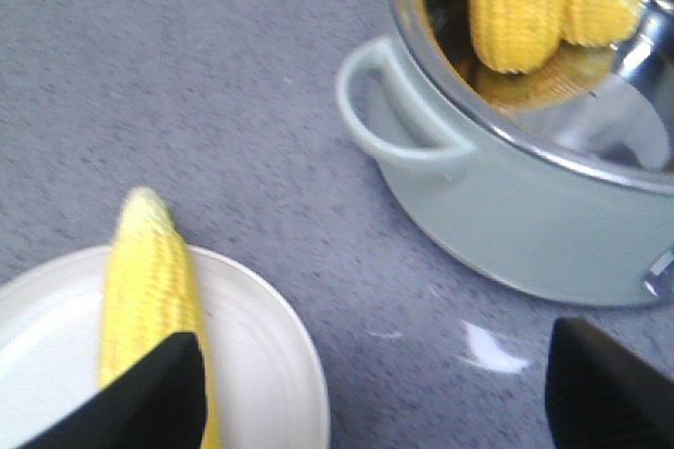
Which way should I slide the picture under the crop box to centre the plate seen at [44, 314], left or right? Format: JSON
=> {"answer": "right"}
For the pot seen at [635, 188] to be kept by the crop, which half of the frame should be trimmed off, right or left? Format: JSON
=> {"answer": "left"}
